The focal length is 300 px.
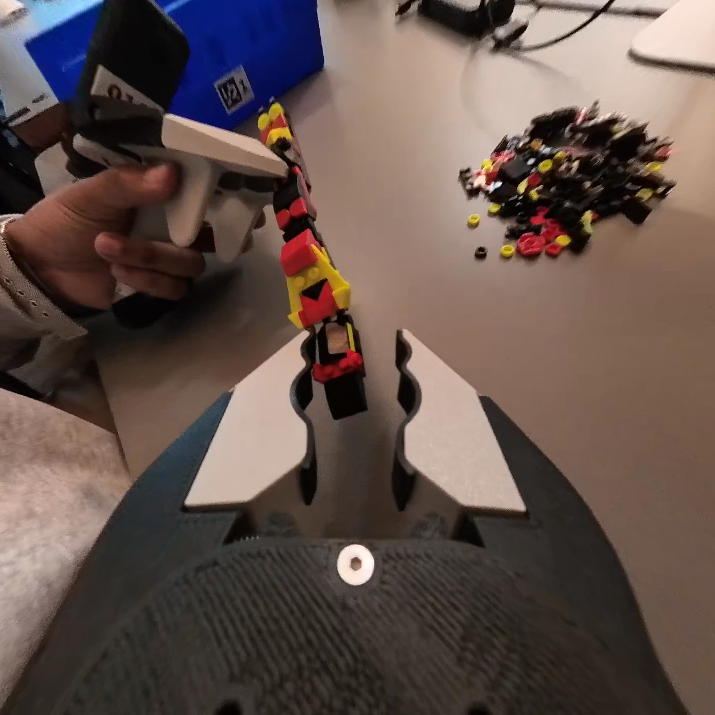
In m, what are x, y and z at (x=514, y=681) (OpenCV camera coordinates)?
(0.020, 0.042, 0.039)

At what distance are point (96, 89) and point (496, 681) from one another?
31.5 cm

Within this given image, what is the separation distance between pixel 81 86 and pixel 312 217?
19.5 cm

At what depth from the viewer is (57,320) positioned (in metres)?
0.209

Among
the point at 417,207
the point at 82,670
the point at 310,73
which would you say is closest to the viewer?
the point at 82,670

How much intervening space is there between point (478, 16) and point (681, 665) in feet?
1.731

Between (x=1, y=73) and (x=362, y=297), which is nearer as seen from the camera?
(x=362, y=297)

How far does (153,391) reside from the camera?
8.23 inches

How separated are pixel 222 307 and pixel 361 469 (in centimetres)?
16.2

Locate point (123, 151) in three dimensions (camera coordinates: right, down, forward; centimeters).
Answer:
(-13.2, -11.6, 16.9)

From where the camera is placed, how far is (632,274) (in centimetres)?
17.5

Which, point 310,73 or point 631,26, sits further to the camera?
point 310,73

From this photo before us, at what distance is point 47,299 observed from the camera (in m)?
0.201

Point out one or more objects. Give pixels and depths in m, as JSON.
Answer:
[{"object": "lego strip", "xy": [309, 247], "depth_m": 0.129}, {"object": "desk", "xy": [503, 348], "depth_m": 0.171}]

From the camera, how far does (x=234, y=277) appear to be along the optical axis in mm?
245

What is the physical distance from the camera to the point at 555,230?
197 mm

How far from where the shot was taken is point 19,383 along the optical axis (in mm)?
259

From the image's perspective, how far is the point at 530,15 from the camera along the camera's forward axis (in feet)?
1.110
